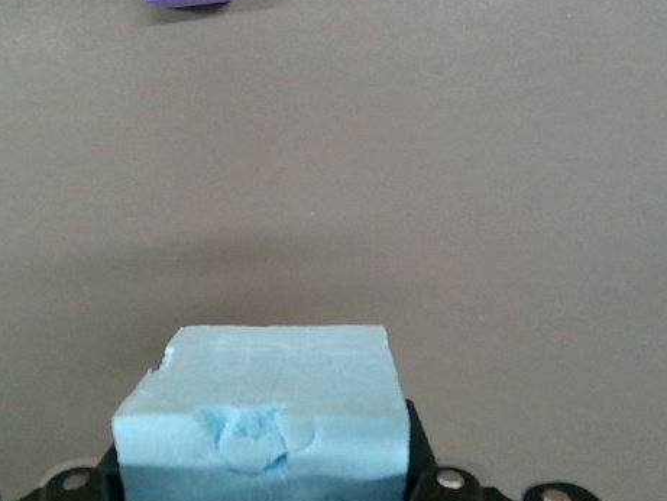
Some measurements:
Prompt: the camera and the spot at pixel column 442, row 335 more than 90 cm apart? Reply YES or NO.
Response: NO

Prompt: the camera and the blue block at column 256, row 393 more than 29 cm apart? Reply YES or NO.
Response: NO

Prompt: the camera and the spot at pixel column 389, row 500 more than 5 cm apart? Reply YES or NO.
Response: YES

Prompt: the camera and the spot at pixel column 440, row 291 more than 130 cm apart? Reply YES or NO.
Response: NO

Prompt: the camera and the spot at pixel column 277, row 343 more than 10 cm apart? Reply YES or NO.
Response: YES

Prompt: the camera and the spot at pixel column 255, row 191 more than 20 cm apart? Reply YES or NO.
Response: YES

